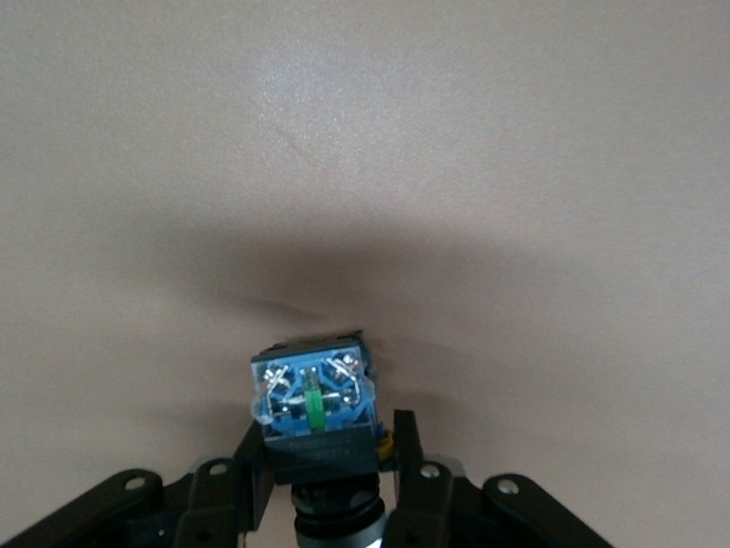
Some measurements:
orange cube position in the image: Orange cube not found
